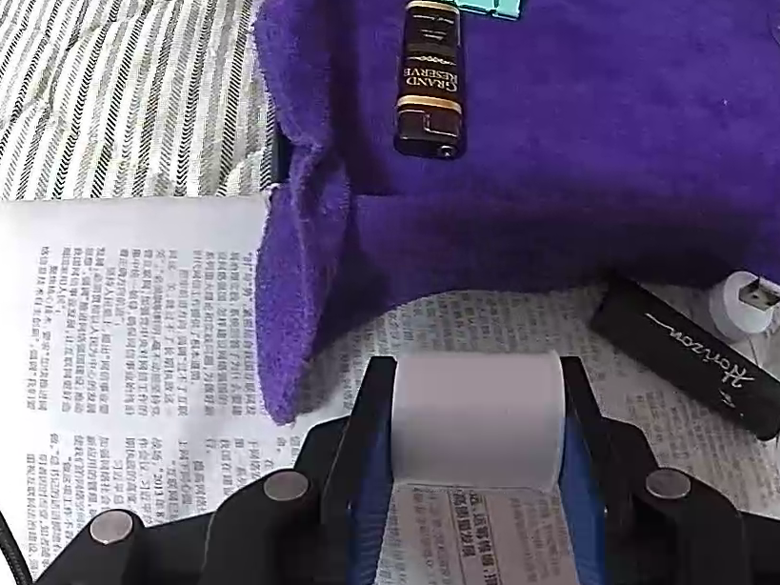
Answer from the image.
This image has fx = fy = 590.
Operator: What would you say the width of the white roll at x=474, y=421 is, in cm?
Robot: 3.1 cm
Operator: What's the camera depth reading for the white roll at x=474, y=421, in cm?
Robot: 10.0 cm
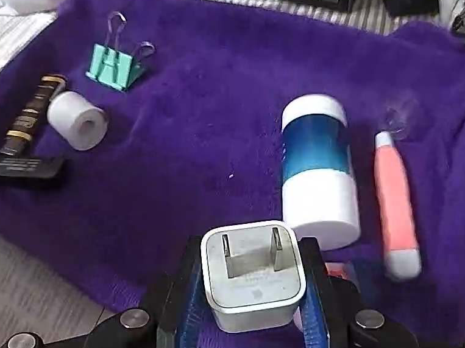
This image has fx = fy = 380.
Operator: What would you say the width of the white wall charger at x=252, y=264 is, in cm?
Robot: 2.7 cm
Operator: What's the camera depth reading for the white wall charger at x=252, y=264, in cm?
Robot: 9.8 cm
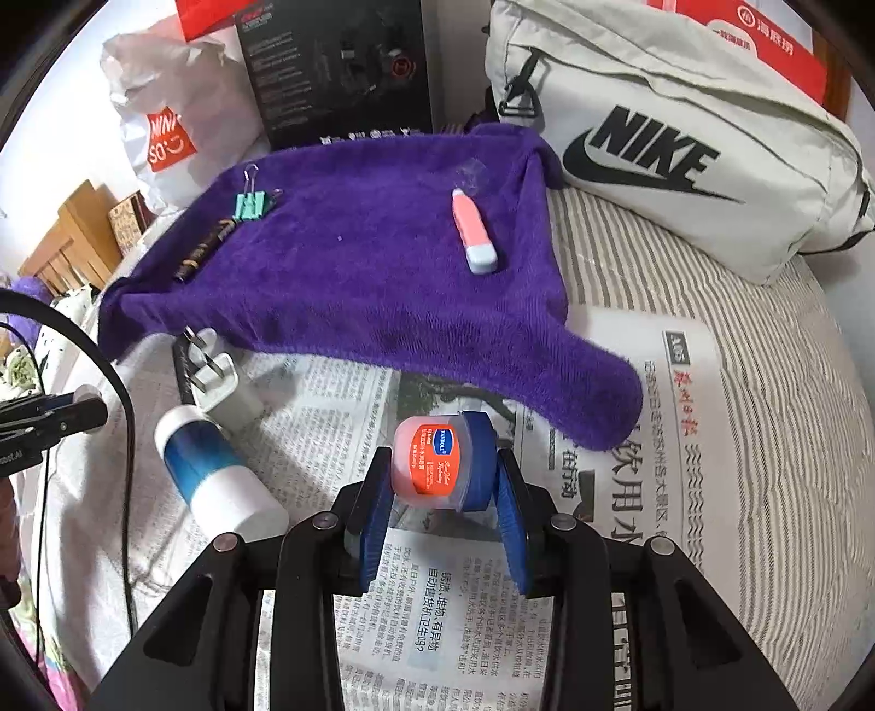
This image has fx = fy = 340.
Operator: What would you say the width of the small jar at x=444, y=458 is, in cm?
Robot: 3.5 cm
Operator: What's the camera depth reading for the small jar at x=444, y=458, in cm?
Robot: 10.6 cm
